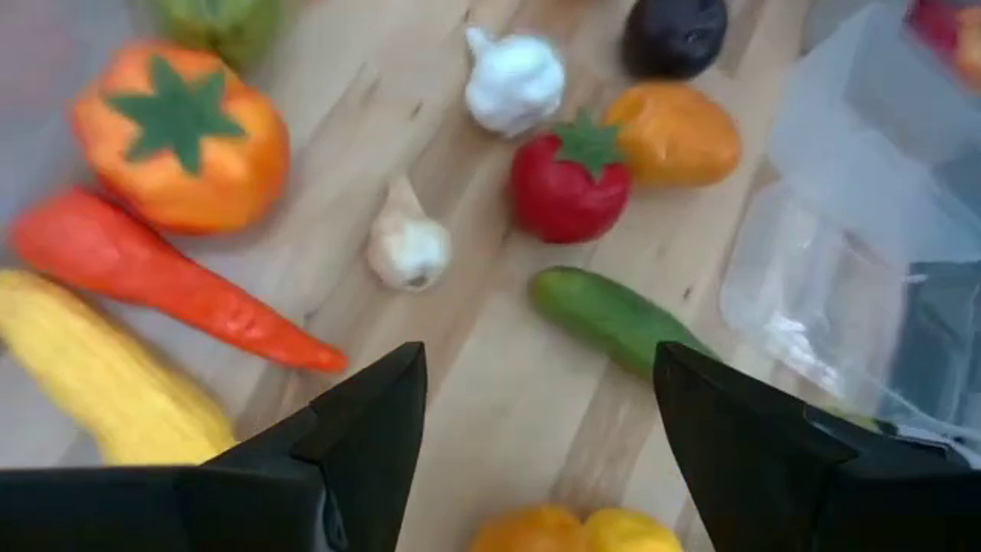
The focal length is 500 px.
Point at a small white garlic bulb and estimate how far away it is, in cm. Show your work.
Location: (408, 244)
Edge pixels: (380, 210), (434, 283)
Span in pixels = √((434 - 380)² + (283 - 210)²) = 91 px
Physical span ≈ 4.6 cm
Depth = focal length · physical span / span in pixels = 500 · 4.6 / 91 = 25.3 cm
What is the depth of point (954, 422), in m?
0.351
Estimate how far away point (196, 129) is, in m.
0.198
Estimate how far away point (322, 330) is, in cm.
26.0
